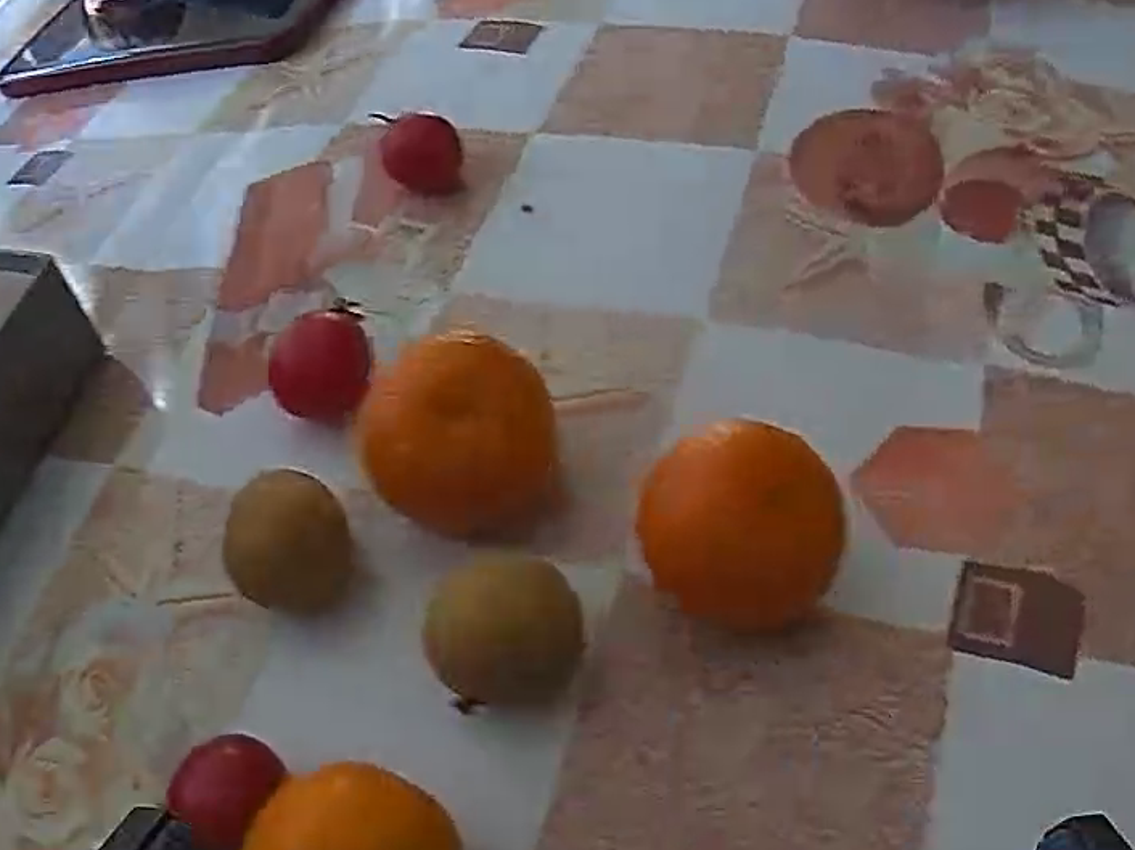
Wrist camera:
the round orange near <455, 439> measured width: 0.037 metres
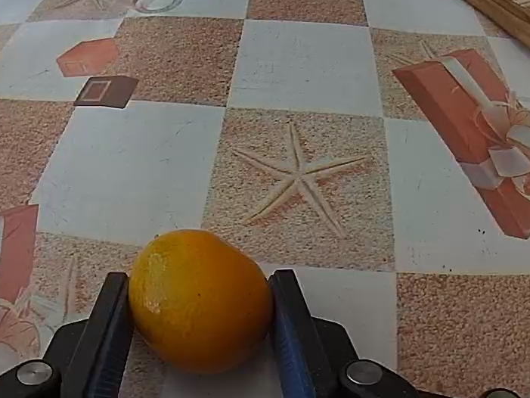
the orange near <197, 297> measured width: 0.036 metres
